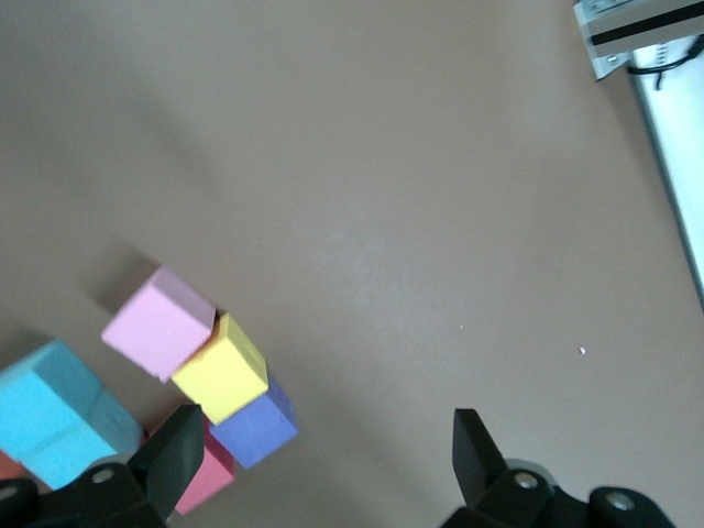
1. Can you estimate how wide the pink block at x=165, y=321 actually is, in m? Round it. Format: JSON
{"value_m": 0.06}
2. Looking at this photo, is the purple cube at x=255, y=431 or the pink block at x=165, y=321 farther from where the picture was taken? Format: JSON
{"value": "purple cube"}
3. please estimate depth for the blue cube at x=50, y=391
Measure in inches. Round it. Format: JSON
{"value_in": 13}
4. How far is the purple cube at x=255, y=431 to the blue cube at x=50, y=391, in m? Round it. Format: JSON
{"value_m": 0.17}
